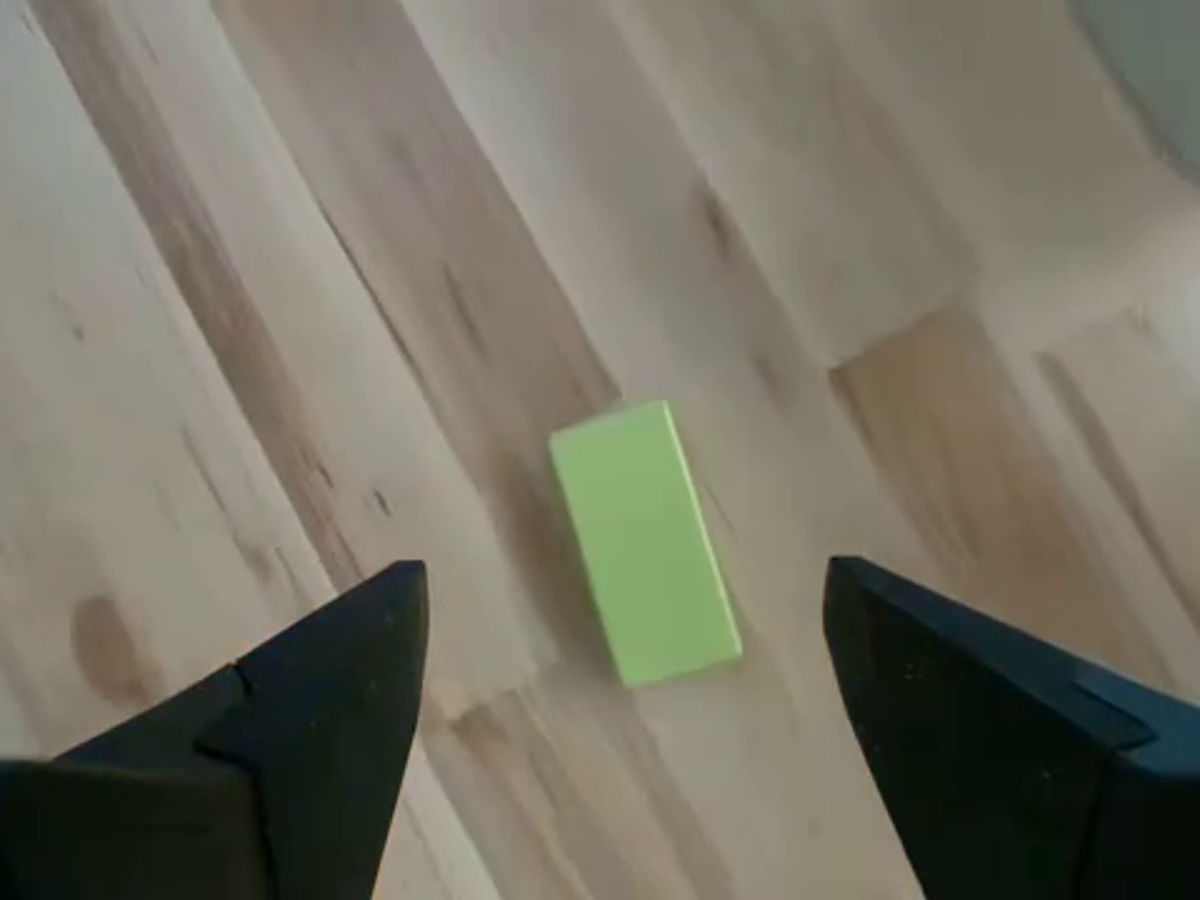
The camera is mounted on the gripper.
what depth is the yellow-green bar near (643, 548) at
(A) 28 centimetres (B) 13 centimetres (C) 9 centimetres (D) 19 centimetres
D
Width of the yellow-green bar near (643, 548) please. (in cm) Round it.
3 centimetres
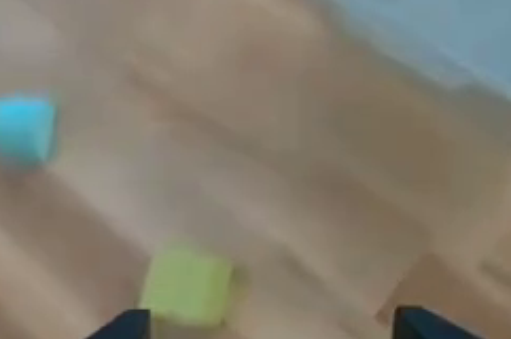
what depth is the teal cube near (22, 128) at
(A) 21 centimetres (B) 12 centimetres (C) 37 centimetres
C
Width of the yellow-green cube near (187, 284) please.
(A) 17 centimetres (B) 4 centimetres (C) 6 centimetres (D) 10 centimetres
B
